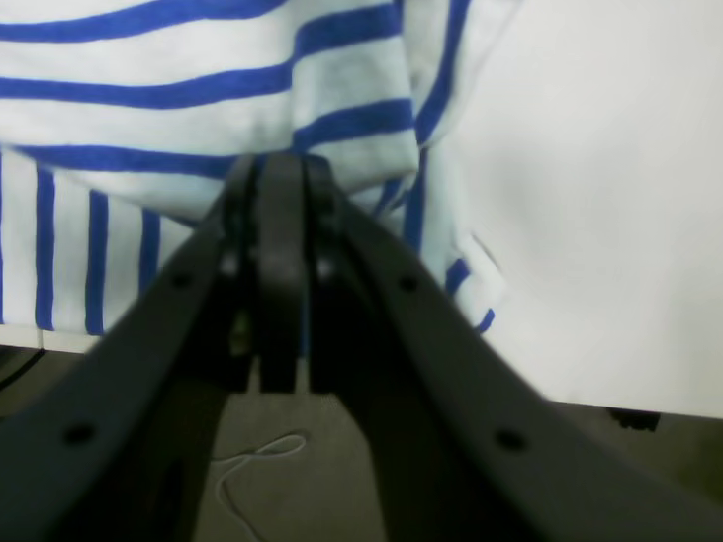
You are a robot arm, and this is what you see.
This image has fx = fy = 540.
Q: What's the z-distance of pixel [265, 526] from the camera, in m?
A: About 1.165 m
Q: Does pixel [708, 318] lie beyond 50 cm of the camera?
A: Nope
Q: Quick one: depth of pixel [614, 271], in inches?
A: About 8.0 in
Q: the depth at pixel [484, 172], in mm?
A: About 188 mm
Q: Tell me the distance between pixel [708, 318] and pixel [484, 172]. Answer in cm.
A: About 9.9 cm
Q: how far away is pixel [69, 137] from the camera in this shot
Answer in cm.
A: About 16.3 cm
